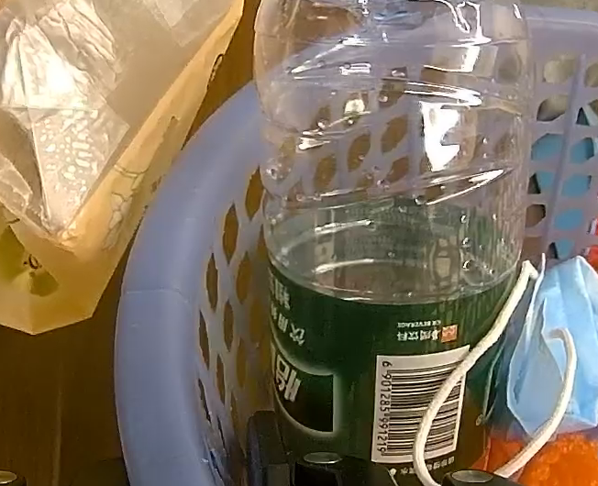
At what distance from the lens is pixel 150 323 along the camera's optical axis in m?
0.103

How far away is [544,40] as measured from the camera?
0.699ft

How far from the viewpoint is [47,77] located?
0.468 ft

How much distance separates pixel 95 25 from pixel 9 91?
0.028 metres

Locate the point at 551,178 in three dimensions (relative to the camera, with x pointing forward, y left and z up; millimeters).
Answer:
(215, -83, 21)

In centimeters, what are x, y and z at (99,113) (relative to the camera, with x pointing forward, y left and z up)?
(15.0, 4.5, 3.0)

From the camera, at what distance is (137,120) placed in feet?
0.516

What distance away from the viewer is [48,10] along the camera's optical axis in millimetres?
145

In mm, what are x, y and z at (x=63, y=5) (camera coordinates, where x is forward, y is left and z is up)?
(148, 54, 56)

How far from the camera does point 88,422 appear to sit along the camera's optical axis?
0.768 ft

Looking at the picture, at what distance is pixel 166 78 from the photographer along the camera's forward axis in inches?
6.49

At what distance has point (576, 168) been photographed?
210mm

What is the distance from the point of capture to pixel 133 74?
158mm
